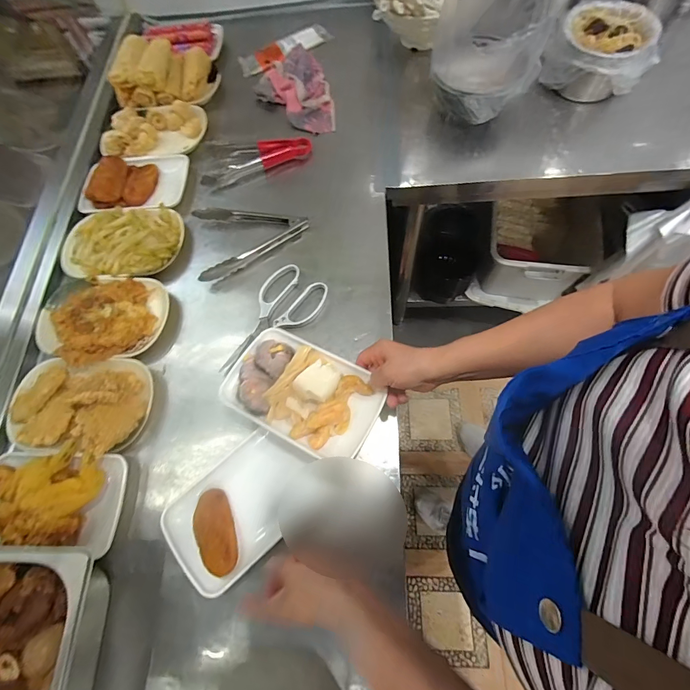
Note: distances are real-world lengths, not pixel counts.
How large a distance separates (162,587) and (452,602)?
3.084 feet

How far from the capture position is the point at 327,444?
18.05 inches

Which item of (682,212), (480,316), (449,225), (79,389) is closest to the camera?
(79,389)

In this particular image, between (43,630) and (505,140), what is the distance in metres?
1.051

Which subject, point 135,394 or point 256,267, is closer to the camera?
point 135,394

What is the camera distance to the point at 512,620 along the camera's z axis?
22.4 centimetres

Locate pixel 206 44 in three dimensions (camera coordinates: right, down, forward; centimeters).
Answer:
(-35.0, -75.7, 90.8)

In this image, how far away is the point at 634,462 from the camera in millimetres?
194

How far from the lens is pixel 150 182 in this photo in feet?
2.358

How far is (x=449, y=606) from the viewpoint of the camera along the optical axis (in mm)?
1081

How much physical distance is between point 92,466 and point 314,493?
1.037 feet

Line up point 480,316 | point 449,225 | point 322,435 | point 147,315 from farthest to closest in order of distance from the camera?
point 480,316 > point 449,225 > point 147,315 > point 322,435

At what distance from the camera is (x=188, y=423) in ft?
1.764

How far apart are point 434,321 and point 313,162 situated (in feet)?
2.796

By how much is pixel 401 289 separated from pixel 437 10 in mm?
726

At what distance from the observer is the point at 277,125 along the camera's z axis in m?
0.768

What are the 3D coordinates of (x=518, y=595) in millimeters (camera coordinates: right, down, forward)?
(109, 157, 226)

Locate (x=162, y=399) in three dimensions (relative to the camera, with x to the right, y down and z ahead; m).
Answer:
(-0.282, 0.084, 0.557)

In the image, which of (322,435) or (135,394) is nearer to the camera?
(322,435)

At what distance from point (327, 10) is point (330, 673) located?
4.491 feet

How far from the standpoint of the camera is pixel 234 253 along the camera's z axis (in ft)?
2.139

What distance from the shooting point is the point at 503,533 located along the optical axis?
262 mm

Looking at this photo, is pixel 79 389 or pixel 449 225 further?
pixel 449 225
